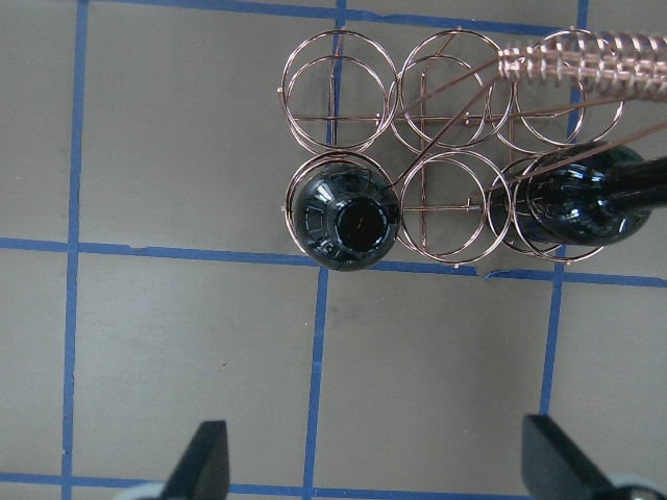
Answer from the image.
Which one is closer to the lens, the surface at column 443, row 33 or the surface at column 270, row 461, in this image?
Between the surface at column 270, row 461 and the surface at column 443, row 33, the nearer to the camera turns out to be the surface at column 443, row 33.
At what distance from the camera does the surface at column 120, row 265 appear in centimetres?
Relative to the camera, the surface at column 120, row 265 sits at a depth of 47.1 cm.
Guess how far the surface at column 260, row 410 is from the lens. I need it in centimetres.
The surface at column 260, row 410 has a depth from the camera of 48.7 cm.
